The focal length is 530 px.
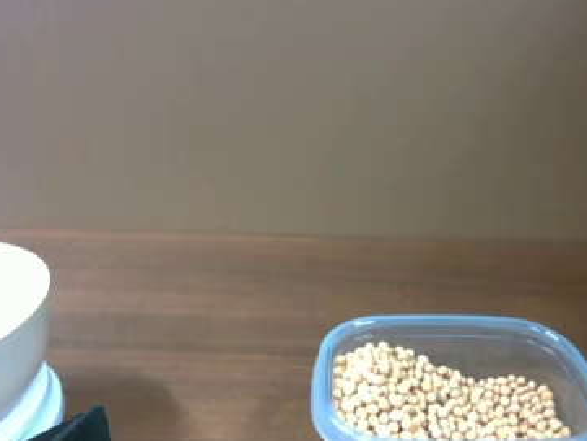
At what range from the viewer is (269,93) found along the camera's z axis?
23.03 inches

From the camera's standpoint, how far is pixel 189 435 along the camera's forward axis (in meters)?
0.347

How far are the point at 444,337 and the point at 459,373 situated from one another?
0.024 meters

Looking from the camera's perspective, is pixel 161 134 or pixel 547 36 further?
pixel 161 134

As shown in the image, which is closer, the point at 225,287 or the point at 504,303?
the point at 504,303

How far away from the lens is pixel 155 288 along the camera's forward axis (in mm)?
527

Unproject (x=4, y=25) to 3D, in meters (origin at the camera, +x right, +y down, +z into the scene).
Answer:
(-0.287, -0.195, 0.582)

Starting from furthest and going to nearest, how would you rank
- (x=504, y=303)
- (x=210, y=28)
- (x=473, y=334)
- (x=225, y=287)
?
(x=210, y=28) → (x=225, y=287) → (x=504, y=303) → (x=473, y=334)

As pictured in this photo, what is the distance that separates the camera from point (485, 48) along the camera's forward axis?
1.791 feet

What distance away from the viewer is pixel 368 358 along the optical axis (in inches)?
12.19

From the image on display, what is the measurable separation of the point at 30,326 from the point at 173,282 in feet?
0.779

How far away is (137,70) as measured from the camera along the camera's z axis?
588mm

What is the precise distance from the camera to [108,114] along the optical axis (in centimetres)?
60.8

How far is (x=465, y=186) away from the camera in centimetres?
60.4

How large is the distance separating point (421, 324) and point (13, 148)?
51.2cm

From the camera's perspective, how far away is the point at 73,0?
56.7cm

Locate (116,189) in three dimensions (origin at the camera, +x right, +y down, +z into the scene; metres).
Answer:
(-0.200, -0.034, 0.641)

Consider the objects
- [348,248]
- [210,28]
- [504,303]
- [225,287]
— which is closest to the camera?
[504,303]

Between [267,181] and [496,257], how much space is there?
278mm

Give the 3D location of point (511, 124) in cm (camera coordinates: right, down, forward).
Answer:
(24.6, -10.9, 57.3)

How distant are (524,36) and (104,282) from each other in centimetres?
49.6

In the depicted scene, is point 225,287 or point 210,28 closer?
point 225,287

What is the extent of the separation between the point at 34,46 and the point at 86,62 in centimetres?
5.2
